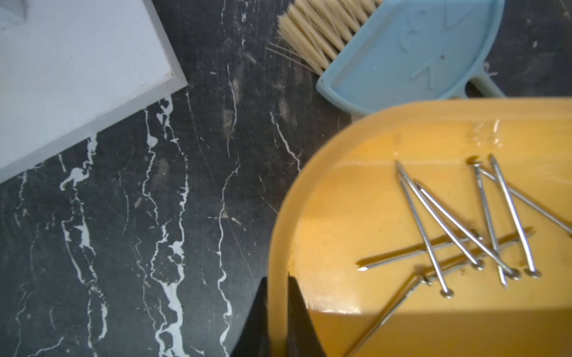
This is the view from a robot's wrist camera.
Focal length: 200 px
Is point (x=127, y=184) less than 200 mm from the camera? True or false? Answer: True
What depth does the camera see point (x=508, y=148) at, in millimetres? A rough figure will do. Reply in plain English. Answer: Point (x=508, y=148) appears at a camera distance of 109 mm.
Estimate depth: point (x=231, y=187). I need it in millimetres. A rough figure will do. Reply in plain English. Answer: In this image, the depth of point (x=231, y=187) is roughly 130 mm.
